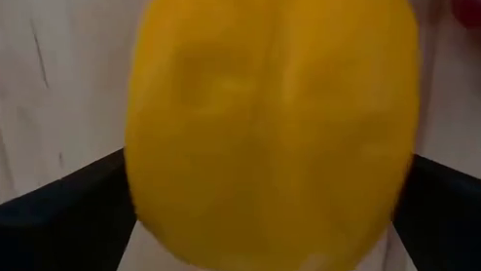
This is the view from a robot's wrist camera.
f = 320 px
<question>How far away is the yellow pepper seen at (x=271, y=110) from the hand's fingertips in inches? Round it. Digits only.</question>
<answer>2</answer>
